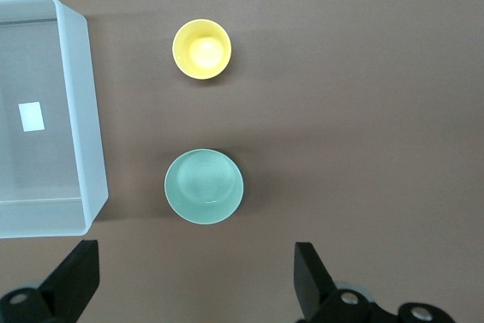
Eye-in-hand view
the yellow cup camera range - 0.512 m
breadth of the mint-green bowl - 0.122 m
